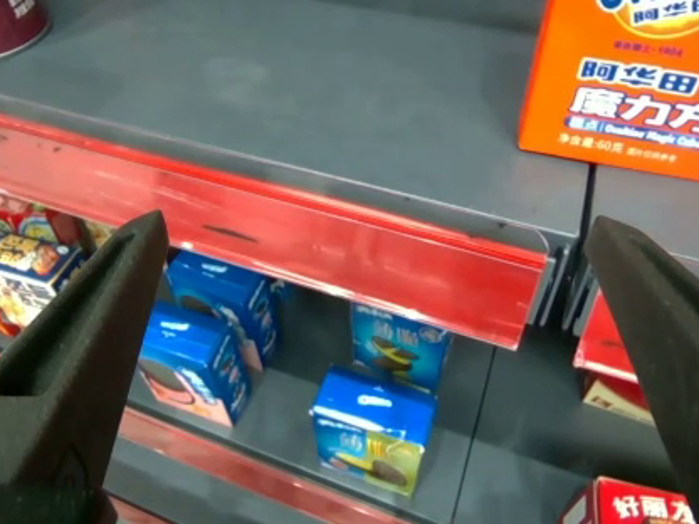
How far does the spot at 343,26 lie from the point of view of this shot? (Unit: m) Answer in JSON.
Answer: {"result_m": 0.305}
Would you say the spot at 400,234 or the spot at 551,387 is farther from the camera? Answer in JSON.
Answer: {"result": "spot at 551,387"}
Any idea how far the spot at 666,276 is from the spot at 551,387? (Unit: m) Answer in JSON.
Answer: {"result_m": 0.568}
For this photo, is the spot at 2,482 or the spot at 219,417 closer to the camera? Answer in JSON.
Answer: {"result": "spot at 2,482"}
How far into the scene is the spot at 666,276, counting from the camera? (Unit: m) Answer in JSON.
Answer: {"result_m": 0.102}
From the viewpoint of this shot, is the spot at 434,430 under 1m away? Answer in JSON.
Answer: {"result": true}
